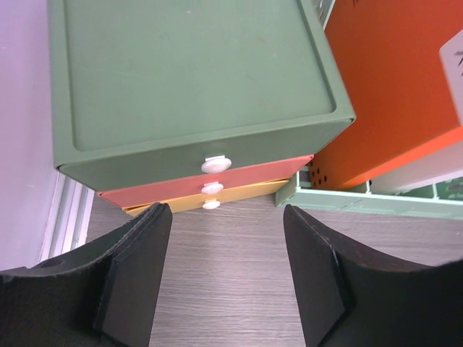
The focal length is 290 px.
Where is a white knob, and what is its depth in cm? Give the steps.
Pixel: (214, 164)
Opposite edges: (201, 167), (231, 162)
Size in the image = sqrt((231 - 201)^2 + (167 - 162)^2) = 30 px
True size: about 2.1 cm
Depth = focal length * true size / size in the image = 290 * 2.1 / 30 = 20.3 cm
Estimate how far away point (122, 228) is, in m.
0.105
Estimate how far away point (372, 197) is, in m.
0.312
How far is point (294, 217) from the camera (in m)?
0.125
